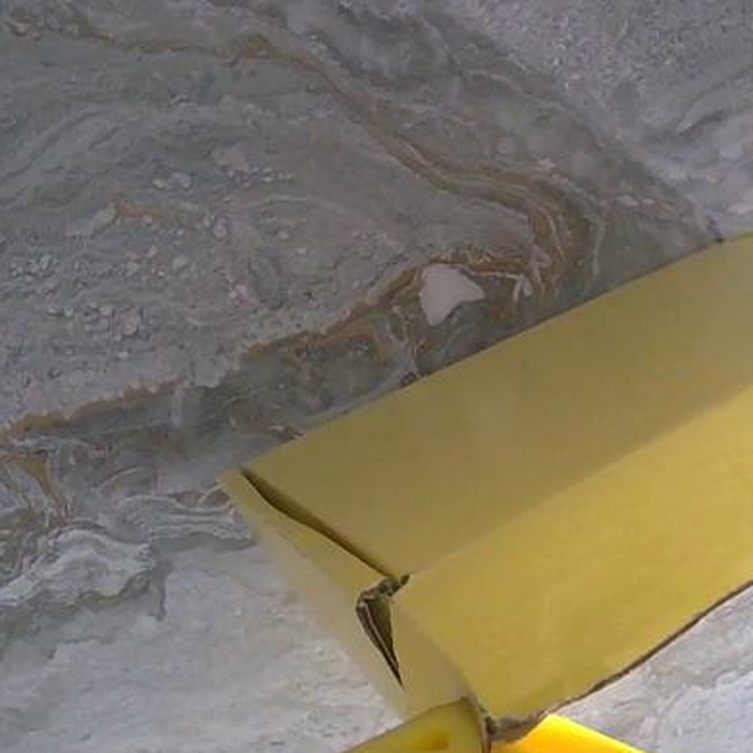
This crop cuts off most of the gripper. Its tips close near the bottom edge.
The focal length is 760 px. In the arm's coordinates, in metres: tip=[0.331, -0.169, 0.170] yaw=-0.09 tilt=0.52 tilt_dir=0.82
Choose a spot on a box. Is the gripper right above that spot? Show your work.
Box: at (653, 465)
Going straight down, the gripper lands at: (441, 701)
Gap right in the image ~ 0.031 m
Gap up in the image ~ 0.034 m
Image right, in the arm's axes = (cos(yaw), sin(yaw)) = (cos(-0.09), sin(-0.09)) = (0.996, -0.090)
Image up, in the arm's axes = (-sin(yaw), cos(yaw)) = (0.090, 0.996)
Move = gap right * image right + gap up * image up = 0.031 * (0.996, -0.090) + 0.034 * (0.090, 0.996) = (0.034, 0.031) m
Target = tip + move = (0.331, -0.169) + (0.034, 0.031) = (0.365, -0.138) m
Distance to move = sqrt(0.034**2 + 0.031**2) = 0.046 m
Lined up (within 0.02 m)? 0.046 >= 0.02, so no
